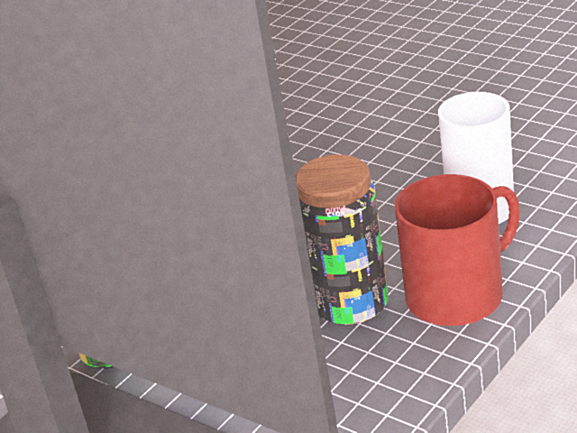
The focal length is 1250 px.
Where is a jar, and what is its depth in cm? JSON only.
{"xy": [343, 238], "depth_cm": 104.3}
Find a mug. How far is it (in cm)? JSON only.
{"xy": [478, 142], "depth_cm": 114.1}
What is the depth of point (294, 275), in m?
0.692
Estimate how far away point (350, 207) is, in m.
1.032
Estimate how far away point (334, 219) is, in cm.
103.2
